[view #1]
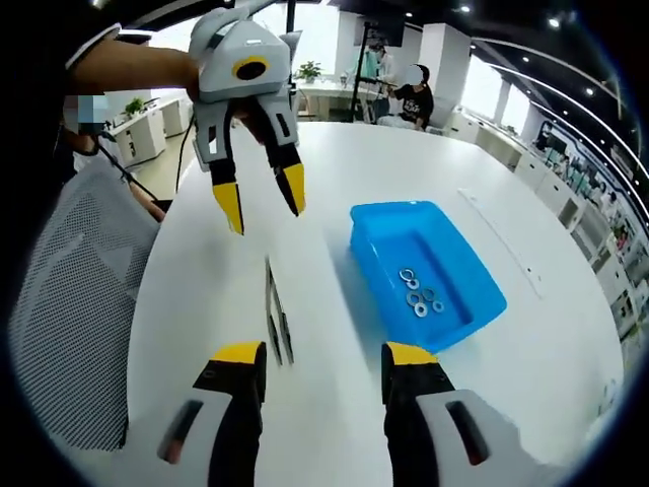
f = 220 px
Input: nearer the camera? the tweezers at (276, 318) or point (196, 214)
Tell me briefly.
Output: Should be the tweezers at (276, 318).
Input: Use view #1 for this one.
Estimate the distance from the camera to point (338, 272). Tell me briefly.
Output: Approximately 23.2 centimetres.
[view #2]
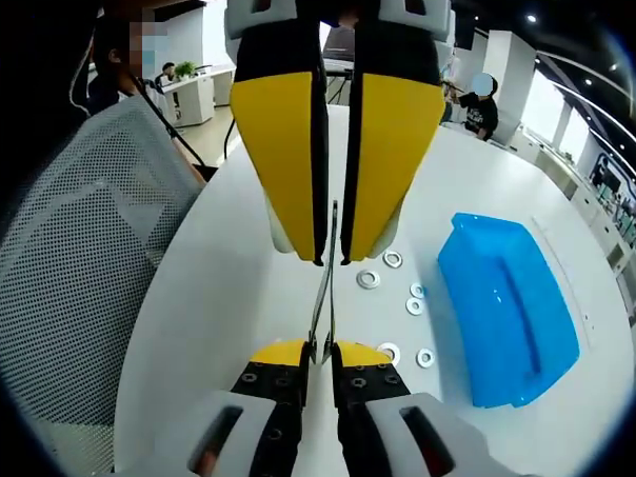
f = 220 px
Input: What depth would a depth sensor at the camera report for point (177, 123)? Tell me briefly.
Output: Close to 260.0 centimetres.
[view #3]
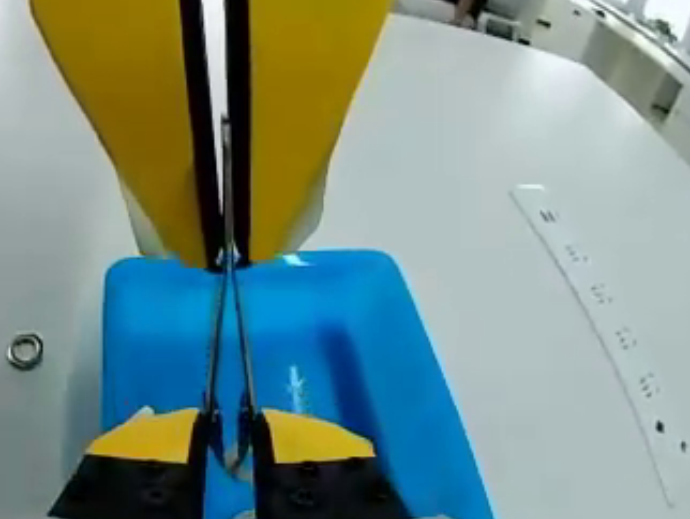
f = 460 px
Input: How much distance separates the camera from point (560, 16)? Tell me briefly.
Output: About 260.3 centimetres from the camera.
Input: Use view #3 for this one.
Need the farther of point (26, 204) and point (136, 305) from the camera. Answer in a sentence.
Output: That would be point (26, 204).
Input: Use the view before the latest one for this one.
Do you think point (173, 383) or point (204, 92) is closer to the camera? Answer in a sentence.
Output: Point (173, 383) is closer.
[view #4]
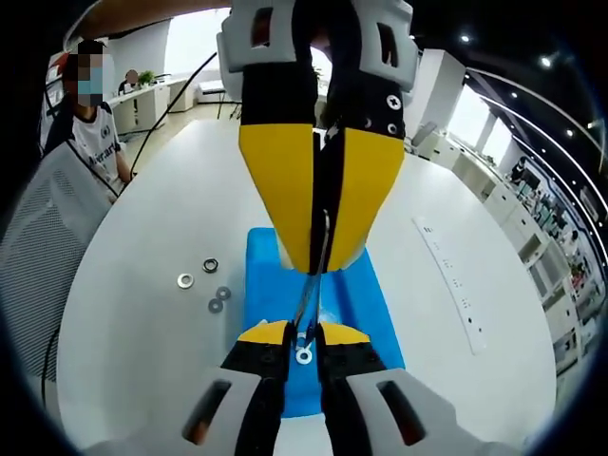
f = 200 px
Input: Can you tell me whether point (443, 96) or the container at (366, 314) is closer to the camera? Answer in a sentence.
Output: The container at (366, 314) is nearer the lens.
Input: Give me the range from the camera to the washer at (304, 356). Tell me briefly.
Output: 16.3 centimetres, roughly.
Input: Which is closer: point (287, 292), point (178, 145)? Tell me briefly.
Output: Point (287, 292), I think.
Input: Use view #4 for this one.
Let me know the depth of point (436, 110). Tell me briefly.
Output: Depth: 279.1 centimetres.
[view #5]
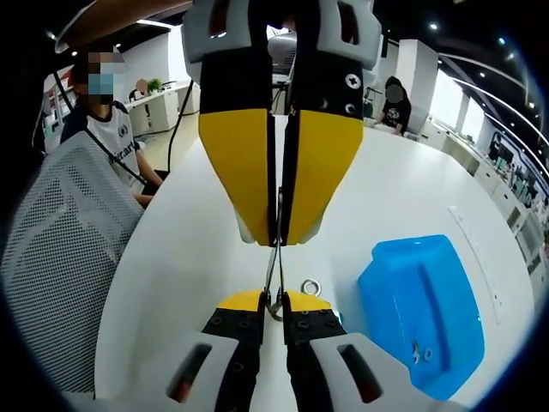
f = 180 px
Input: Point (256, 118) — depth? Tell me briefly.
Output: 4.6 centimetres.
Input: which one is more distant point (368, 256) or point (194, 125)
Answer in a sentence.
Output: Point (194, 125) lies farther out.
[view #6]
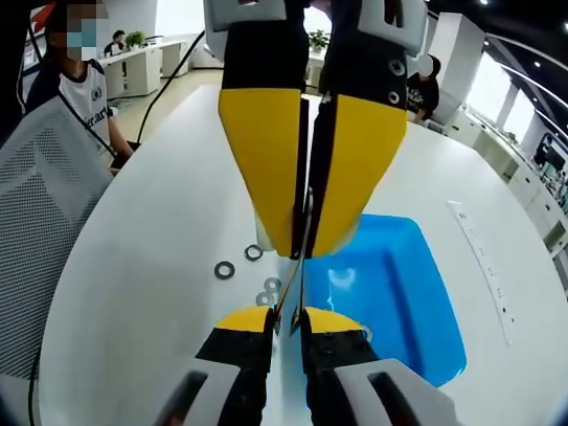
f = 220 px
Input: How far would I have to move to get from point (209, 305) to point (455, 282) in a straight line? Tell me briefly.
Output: Just about 29.6 centimetres.
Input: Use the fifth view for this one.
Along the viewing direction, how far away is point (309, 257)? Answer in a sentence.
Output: Its depth is about 18.2 centimetres.
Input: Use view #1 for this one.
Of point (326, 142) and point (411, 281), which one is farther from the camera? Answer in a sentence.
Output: Point (326, 142) is the more distant one.
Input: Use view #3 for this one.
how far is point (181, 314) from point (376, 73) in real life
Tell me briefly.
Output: Around 37.4 centimetres.
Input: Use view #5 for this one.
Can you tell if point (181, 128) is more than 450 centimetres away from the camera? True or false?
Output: False
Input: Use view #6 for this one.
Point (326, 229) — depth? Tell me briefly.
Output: Maybe 6.1 centimetres.
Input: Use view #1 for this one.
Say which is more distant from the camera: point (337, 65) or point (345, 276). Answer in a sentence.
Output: My answer is point (337, 65).
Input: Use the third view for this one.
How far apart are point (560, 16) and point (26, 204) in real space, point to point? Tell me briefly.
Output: About 337.5 centimetres apart.
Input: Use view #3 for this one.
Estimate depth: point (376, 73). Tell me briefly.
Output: 46.4 centimetres or so.
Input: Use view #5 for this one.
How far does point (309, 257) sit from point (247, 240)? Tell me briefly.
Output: Approximately 13.0 centimetres.
